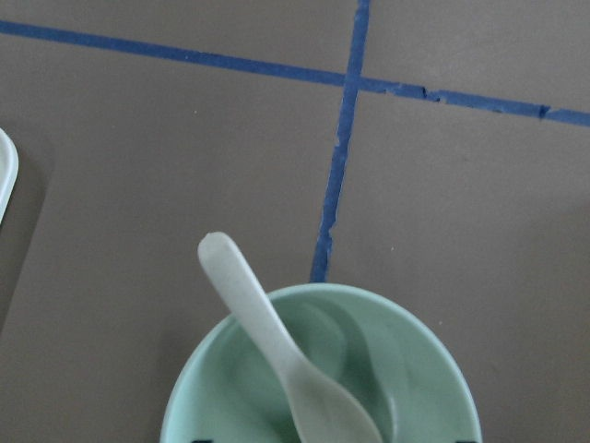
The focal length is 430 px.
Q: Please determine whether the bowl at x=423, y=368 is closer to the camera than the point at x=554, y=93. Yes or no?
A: Yes.
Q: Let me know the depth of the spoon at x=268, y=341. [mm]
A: 214 mm.
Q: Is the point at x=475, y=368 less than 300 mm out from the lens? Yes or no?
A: Yes.
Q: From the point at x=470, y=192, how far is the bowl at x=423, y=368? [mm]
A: 119 mm.
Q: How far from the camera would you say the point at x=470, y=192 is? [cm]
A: 26.6 cm.
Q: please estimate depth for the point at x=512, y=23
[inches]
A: 11.7 in.
